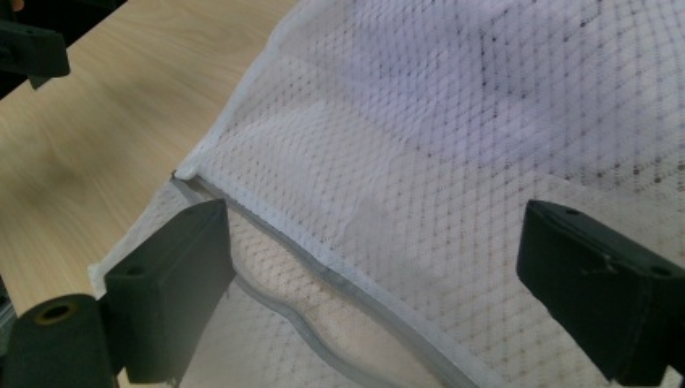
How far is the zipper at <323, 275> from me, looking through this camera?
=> 17.3 cm
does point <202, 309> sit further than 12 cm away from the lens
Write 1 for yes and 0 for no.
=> 0
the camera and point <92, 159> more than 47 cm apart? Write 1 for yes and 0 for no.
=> 0
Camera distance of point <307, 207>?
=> 19.0 cm
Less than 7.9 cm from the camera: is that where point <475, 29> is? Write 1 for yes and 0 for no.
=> 0
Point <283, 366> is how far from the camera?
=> 15.7 cm
